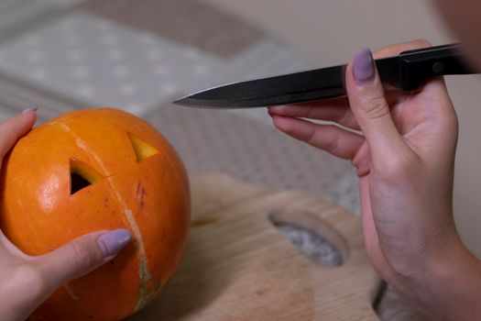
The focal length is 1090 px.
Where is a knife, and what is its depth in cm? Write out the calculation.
Pixel: (331, 80)
Endpoints: (174, 102), (463, 60)
Size in pixels = √((463 - 174)² + (102 - 60)²) = 292 px
Real size ≈ 15.8 cm
Distance from the camera = focal length × real size / size in pixels = 1090 × 15.8 / 292 = 59.0 cm
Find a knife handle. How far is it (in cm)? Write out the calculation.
Pixel: (431, 64)
Endpoints: (399, 71), (462, 58)
Size in pixels = √((462 - 399)² + (71 - 58)²) = 64 px
Real size ≈ 3.3 cm
Distance from the camera = focal length × real size / size in pixels = 1090 × 3.3 / 64 = 56.2 cm
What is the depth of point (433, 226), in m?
0.57
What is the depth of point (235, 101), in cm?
60.2
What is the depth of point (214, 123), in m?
0.87
